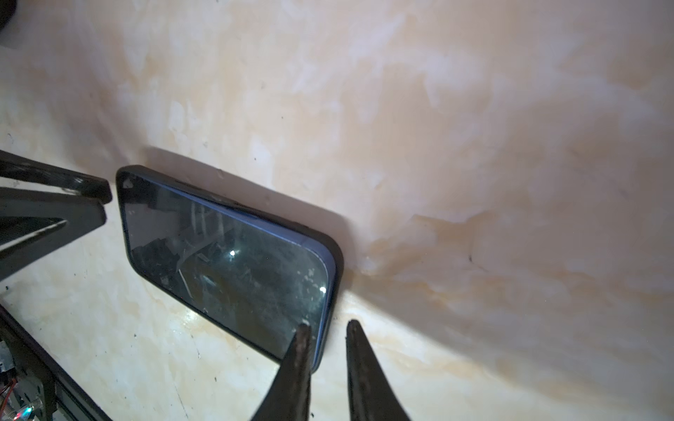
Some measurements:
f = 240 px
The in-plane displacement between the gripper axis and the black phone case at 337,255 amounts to 0.6 cm to the right and 1.7 cm up.
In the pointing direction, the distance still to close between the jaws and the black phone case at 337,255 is 2.5 cm.
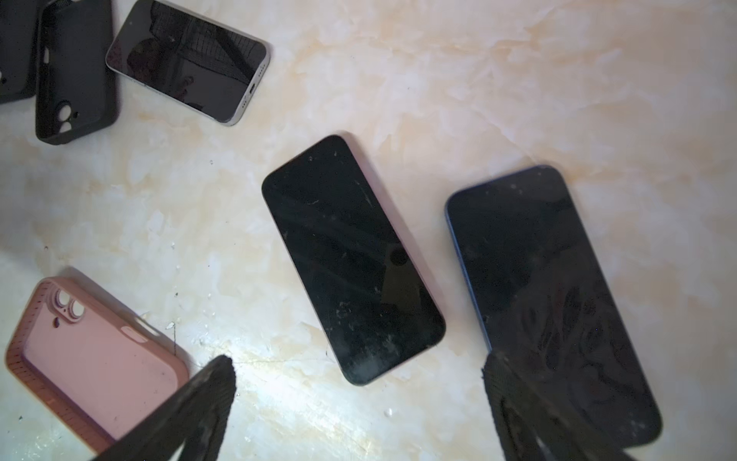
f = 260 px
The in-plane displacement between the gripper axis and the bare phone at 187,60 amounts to 14.2 cm to the left and 10.2 cm up.
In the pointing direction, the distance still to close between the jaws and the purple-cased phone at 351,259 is 8.1 cm.
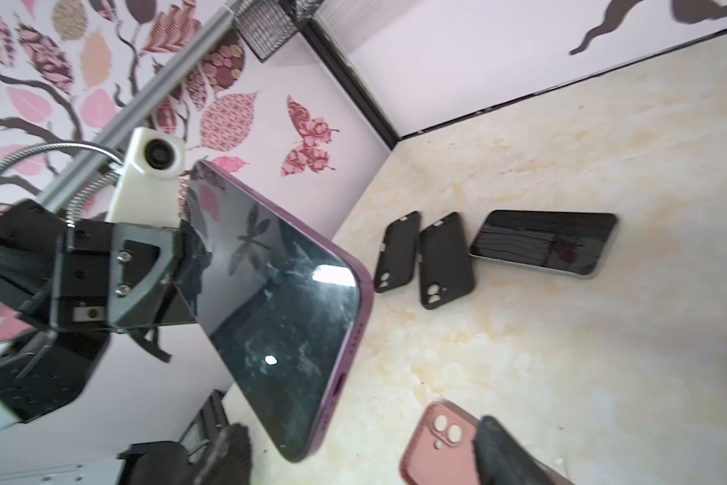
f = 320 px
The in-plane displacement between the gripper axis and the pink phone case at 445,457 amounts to 7.9 cm to the right and 19.9 cm down.
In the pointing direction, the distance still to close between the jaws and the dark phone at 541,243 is 25.2 cm.
